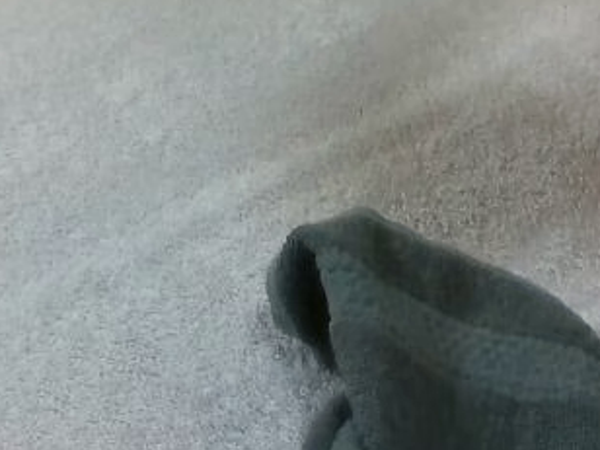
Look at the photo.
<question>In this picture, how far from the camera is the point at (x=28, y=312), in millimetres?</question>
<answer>511 mm</answer>
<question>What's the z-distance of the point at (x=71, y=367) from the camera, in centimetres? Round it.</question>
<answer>49 cm</answer>
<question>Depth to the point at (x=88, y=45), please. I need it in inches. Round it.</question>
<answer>26 in</answer>
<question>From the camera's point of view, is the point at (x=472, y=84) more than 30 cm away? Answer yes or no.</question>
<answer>Yes</answer>
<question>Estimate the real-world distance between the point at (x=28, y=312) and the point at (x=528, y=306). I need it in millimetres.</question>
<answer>210 mm</answer>
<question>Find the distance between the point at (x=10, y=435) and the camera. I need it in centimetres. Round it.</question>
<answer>46 cm</answer>
